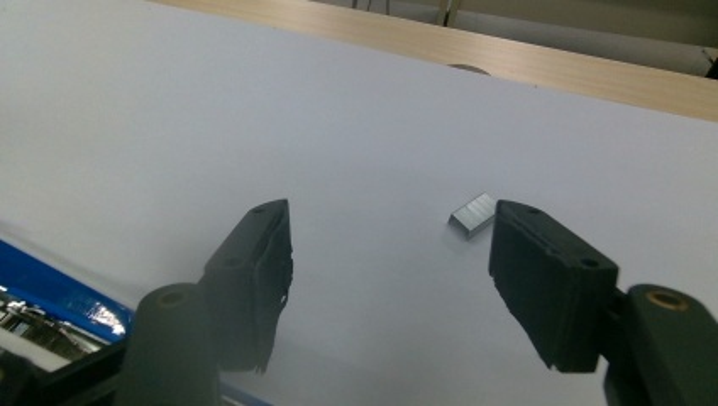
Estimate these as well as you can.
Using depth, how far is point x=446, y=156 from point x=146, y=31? Approx. 242 millimeters.
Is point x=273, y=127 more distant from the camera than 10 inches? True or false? False.
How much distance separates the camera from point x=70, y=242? Approx. 161 millimeters.
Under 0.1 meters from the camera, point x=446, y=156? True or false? False.
